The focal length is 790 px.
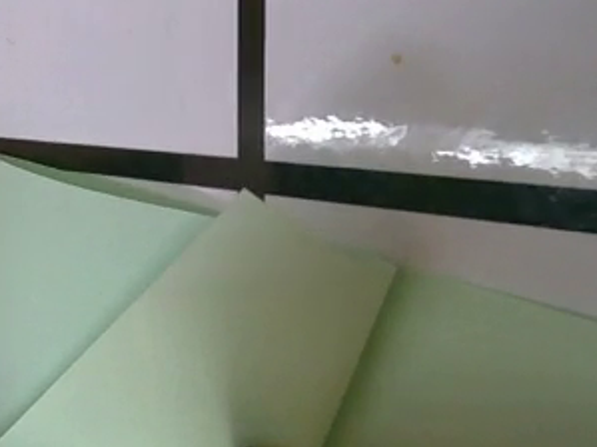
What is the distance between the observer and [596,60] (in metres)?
0.071

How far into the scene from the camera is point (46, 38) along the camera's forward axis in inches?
4.32

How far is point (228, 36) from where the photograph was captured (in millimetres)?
92

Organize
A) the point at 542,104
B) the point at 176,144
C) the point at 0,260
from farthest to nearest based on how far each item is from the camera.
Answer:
the point at 0,260, the point at 176,144, the point at 542,104

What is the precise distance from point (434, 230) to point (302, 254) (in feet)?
0.055

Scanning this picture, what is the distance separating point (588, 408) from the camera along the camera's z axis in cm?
7.6

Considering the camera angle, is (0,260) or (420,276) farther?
(0,260)

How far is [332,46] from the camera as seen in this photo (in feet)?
0.279

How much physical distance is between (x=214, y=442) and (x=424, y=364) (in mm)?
34

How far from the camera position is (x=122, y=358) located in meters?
0.111

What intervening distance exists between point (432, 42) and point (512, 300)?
0.086ft

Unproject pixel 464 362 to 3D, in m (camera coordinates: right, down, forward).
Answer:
(0.017, 0.014, 0.082)

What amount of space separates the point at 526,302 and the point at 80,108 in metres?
0.065

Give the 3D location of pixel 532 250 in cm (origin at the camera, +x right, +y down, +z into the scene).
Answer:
(2.2, 0.3, 7.7)

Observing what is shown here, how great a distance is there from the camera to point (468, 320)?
0.267 feet

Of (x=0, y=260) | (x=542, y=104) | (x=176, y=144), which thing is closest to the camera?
(x=542, y=104)

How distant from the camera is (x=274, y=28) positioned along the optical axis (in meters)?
0.089

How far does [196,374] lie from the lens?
0.339 feet

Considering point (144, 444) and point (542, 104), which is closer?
point (542, 104)

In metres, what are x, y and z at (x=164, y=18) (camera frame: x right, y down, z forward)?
(-0.017, -0.026, 0.097)

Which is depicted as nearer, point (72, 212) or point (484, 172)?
point (484, 172)

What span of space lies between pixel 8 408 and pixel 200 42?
0.073 meters

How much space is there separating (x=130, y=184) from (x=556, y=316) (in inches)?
2.22
